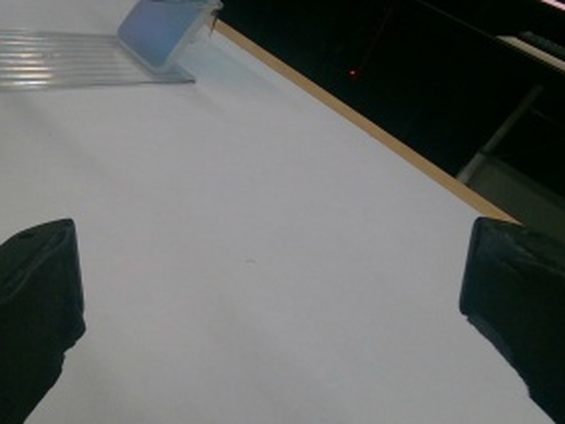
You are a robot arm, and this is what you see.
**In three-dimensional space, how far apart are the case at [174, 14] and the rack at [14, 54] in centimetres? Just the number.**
13.6

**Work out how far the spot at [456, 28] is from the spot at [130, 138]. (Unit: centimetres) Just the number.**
98.6

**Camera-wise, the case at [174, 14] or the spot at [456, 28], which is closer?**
case at [174, 14]

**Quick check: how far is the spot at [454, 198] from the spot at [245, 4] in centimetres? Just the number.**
160.5

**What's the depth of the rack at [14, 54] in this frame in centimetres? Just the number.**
31.3

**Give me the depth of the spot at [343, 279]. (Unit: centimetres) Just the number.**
26.7

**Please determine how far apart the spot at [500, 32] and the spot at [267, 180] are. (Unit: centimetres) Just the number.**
146.5

